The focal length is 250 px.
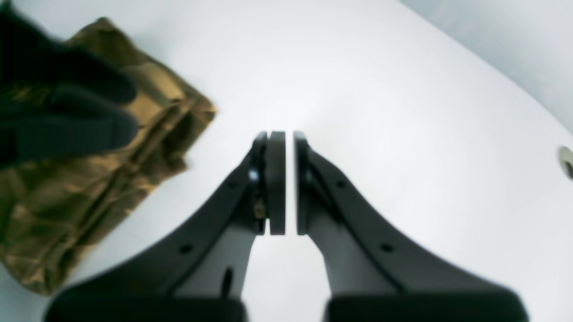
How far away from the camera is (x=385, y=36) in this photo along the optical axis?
42.7 cm

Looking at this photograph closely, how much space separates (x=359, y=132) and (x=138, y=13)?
352 millimetres

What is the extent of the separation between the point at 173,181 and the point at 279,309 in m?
0.170

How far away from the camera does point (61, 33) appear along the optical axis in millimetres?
304

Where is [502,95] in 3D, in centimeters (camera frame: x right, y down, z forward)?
(38.7, -11.9, 43.5)

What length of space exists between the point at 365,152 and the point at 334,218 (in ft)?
0.898

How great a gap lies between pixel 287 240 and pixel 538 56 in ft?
1.785

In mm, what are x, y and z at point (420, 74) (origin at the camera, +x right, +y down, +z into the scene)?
(222, -146, 409)

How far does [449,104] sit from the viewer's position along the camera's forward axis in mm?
397

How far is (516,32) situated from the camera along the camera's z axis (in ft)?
1.384

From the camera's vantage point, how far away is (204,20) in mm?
359

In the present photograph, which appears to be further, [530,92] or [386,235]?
[530,92]

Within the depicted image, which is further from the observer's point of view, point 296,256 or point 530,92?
point 530,92

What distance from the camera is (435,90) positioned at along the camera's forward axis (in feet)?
1.322

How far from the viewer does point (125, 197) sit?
0.234m

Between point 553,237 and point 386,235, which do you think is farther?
point 553,237

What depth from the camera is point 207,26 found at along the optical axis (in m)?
0.356

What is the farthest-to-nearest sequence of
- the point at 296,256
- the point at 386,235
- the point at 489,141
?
1. the point at 489,141
2. the point at 296,256
3. the point at 386,235

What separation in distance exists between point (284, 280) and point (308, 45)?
332mm

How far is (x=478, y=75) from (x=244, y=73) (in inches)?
16.49

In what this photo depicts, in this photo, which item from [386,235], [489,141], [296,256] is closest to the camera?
[386,235]

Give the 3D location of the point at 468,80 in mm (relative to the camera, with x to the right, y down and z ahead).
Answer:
(320, -142, 429)

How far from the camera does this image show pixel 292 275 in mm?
255
